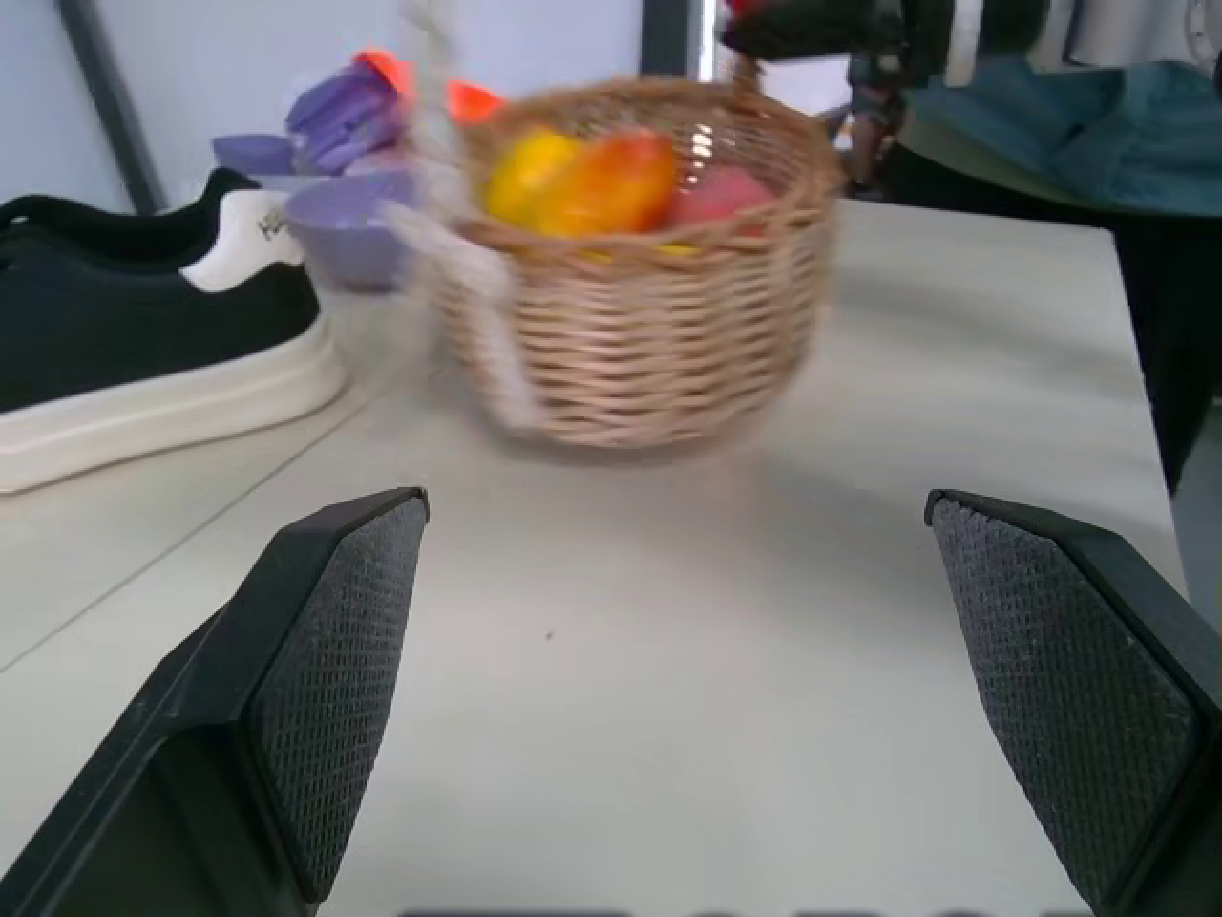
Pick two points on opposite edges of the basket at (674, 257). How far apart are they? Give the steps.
True size ~ 16.2 cm
Edge pixels: (431, 294), (833, 234)
Size in pixels = sqrt((833 - 431)**2 + (294 - 234)**2) = 406 px
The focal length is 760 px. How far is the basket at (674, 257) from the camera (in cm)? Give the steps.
Distance from the camera = focal length * true size / size in pixels = 760 * 16.2 / 406 = 30.3 cm
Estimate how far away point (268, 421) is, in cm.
38.5
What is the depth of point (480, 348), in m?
0.295
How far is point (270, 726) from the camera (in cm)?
6.0
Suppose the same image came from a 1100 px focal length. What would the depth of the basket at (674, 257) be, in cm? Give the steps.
Distance from the camera = focal length * true size / size in pixels = 1100 * 16.2 / 406 = 43.9 cm
